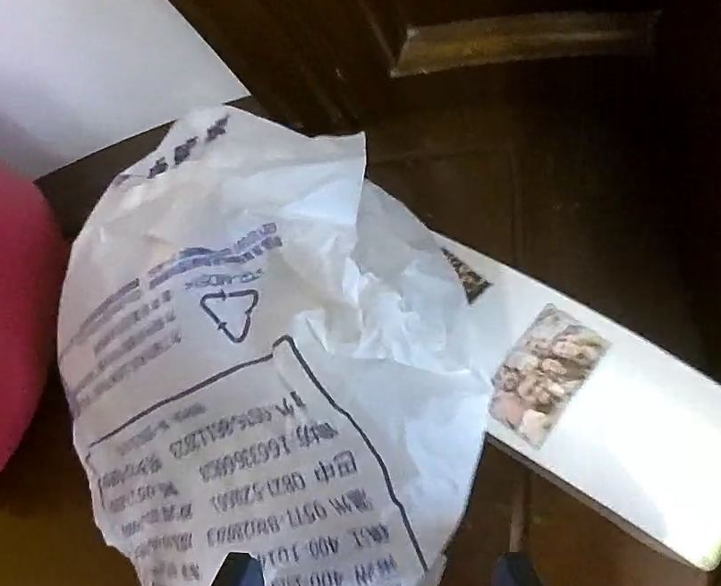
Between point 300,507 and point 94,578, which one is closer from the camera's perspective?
point 300,507

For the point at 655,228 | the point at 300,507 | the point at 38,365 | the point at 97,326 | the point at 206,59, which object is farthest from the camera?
the point at 206,59

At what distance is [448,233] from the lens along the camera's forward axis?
0.205m

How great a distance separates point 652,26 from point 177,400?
0.225 metres

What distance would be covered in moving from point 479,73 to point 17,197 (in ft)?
0.669

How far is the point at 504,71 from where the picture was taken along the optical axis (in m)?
0.217

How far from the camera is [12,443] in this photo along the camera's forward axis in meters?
0.228

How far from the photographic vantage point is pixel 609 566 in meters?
0.141

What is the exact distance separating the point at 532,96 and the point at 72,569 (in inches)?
11.40

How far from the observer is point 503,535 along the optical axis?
157 mm

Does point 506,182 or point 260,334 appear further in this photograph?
point 506,182

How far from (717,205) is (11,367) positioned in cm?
28.5

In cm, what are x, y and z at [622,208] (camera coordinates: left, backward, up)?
(-9.5, -18.7, 3.5)

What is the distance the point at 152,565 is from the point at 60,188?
0.855ft

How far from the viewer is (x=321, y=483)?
0.122 meters

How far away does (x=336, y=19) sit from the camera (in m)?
0.207

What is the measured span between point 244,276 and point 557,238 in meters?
0.116

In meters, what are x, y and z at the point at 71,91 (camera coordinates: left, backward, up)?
(0.168, -0.280, 0.128)

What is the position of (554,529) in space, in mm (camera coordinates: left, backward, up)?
(-61, -152, -71)

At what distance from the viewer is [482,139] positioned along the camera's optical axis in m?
0.218

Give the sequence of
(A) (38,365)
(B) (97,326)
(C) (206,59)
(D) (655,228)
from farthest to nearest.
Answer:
(C) (206,59) → (A) (38,365) → (D) (655,228) → (B) (97,326)

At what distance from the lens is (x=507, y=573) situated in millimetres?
91

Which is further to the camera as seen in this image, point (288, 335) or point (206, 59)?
point (206, 59)
